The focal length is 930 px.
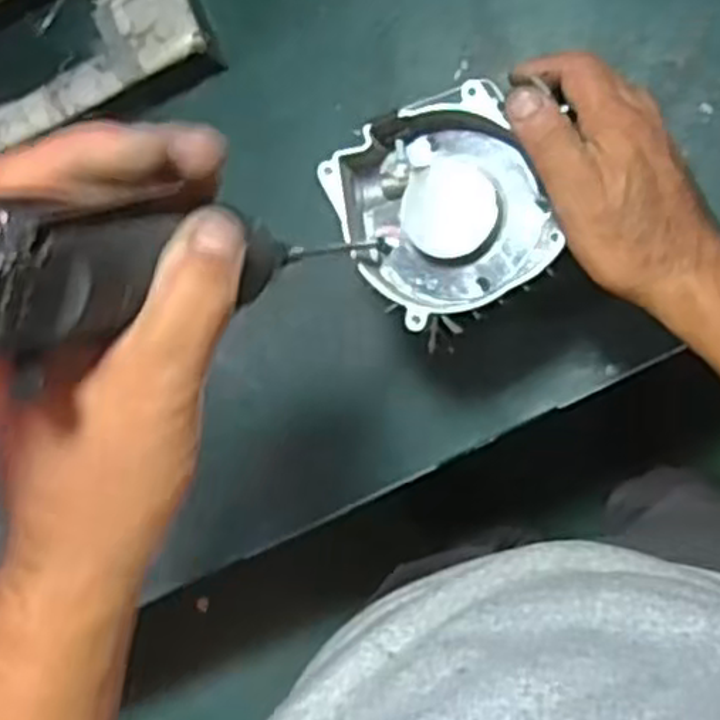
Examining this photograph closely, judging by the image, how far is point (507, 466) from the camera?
4.399 ft

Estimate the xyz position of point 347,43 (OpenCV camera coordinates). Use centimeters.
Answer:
(-1.0, -24.4, 70.4)

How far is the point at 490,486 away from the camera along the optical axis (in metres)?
1.37

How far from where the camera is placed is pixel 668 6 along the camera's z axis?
64.6 centimetres

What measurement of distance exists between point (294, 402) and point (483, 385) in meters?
0.15

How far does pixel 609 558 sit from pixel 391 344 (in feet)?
1.06

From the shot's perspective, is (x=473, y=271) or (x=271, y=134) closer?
(x=473, y=271)

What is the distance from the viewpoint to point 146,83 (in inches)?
27.51

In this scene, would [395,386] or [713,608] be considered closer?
[713,608]

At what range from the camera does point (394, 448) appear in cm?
71.4

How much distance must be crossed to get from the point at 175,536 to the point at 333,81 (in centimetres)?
37.0

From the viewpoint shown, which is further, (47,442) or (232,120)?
(232,120)

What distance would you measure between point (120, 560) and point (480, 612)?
0.13 metres

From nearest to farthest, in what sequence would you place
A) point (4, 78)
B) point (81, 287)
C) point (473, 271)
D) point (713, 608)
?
1. point (81, 287)
2. point (713, 608)
3. point (473, 271)
4. point (4, 78)

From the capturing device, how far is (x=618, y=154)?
1.434ft

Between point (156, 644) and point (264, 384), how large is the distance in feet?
3.00

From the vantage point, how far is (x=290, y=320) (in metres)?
0.72

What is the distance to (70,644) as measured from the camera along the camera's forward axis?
12.07 inches

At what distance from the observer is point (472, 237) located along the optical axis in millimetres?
513

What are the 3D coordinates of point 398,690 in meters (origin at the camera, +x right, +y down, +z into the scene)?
(0.014, 0.113, 0.333)

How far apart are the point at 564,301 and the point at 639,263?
0.23 m

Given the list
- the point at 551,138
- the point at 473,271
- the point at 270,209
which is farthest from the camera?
the point at 270,209

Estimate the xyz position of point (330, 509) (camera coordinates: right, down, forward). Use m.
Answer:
(-0.022, 0.113, 0.732)
